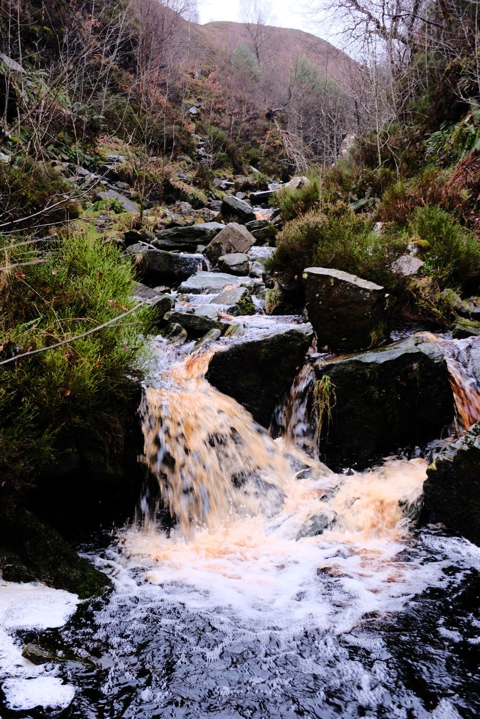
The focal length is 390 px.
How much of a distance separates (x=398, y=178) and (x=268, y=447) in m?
7.29

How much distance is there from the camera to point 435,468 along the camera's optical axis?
9.72ft

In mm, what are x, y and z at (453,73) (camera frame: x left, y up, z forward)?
(-4962, 6673, 9192)

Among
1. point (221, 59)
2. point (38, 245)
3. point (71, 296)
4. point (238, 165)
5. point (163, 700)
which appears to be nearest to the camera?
point (163, 700)

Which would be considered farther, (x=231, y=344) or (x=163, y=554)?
(x=231, y=344)

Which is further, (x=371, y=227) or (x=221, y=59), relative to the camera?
(x=221, y=59)

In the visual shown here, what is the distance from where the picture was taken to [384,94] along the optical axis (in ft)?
35.5

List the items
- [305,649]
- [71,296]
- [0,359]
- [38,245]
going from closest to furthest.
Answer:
[305,649]
[0,359]
[71,296]
[38,245]

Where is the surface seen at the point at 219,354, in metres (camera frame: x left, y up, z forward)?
(0.25, 0.05, 4.79)

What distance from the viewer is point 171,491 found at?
3.70 meters

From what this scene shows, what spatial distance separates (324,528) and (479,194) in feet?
20.4

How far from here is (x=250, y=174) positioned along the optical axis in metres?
22.1

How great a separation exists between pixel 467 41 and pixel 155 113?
476 inches

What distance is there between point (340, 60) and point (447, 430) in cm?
1515

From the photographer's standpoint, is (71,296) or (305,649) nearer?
(305,649)

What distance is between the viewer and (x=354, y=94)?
1126cm

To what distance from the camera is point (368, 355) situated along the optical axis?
4.28m

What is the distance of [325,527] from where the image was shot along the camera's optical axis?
3.30 metres

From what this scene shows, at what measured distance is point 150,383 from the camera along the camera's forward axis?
13.4ft

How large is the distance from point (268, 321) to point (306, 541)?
12.1ft

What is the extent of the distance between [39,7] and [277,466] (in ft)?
56.9

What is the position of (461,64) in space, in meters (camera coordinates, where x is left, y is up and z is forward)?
(-4.83, 6.44, 8.62)

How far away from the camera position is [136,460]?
12.1ft
